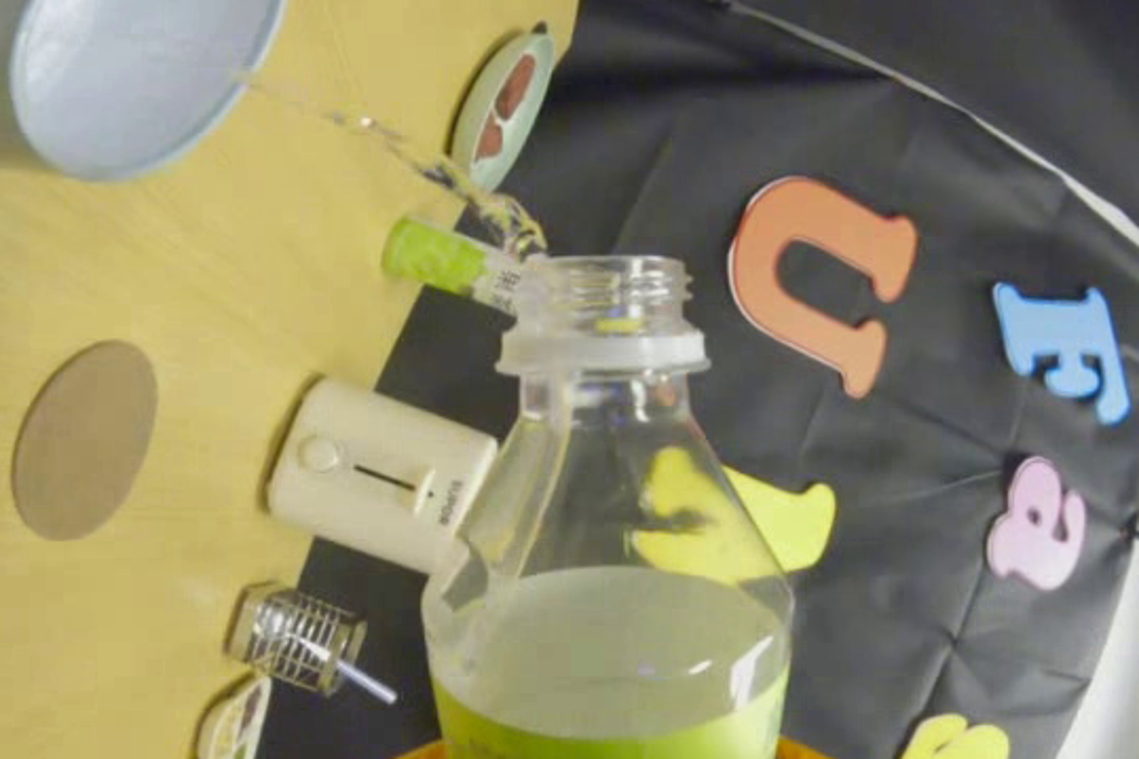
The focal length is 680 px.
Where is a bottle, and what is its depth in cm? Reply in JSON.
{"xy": [609, 597], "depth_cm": 9.6}
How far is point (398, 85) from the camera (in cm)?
46.1
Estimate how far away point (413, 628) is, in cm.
78.5
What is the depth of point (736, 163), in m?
0.857
